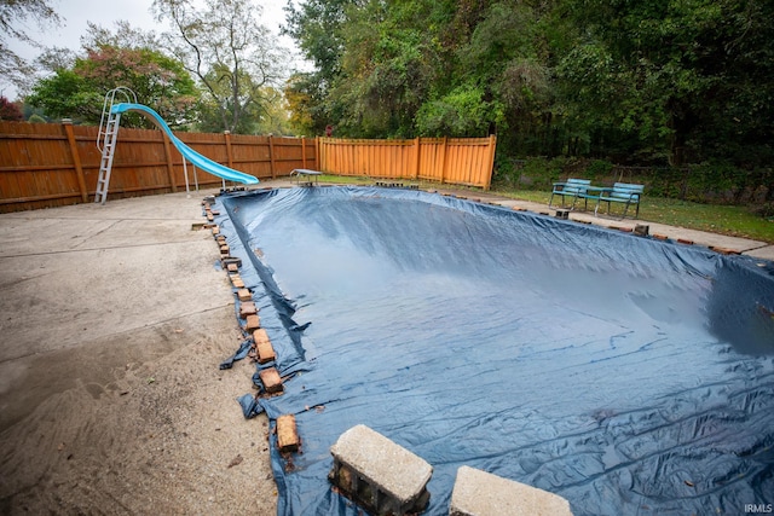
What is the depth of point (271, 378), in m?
1.75
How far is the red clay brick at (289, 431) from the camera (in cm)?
142.1
